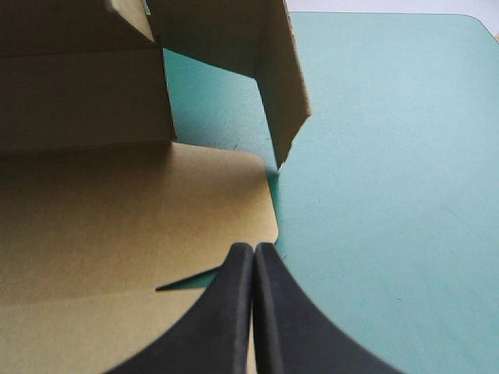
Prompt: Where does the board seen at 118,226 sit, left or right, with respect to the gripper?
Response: Going by the photo, left.

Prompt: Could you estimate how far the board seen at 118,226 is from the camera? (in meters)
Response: I'd say 0.324 m.

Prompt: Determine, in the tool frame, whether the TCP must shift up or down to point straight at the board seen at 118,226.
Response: Move down.

